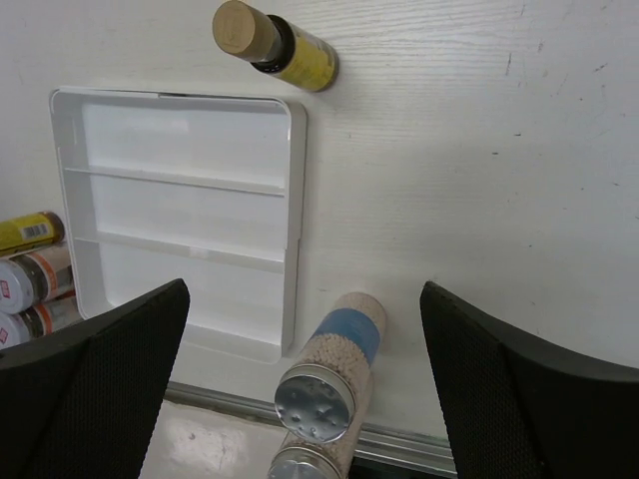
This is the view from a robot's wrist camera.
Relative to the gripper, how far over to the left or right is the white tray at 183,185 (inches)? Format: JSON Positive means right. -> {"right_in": -5.6}
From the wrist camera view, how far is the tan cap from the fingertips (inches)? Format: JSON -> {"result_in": 6.1}
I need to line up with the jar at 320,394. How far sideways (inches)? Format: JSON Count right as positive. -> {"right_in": 0.3}
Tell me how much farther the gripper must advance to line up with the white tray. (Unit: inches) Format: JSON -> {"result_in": 9.2}
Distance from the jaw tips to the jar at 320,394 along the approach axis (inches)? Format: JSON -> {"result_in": 0.3}
